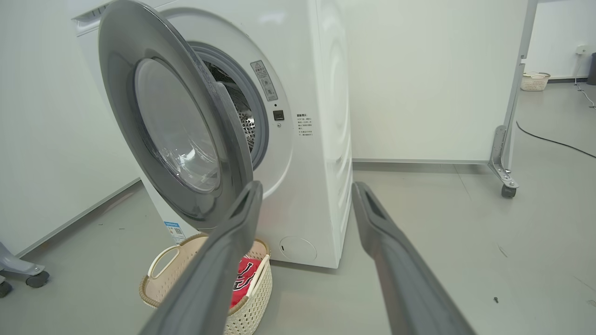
(1) What depth would a depth sensor at the camera report for the point at (199, 32)?
Solution: about 39.3cm
(2) how much farther is the point at (513, 106) compared to the point at (151, 111)
Solution: about 17.3cm
(3) Can you tell how far the point at (155, 261) is from the camera?
Solution: about 54.7cm
(4) How far away does the point at (499, 283) sit from the point where this was shot?
Solution: about 46.0cm
(5) How far does the point at (293, 112) lie from the point of view of this shot?
Solution: about 41.8cm
(6) Guess how far the point at (122, 173) is from the lens.
Solution: about 118.7cm
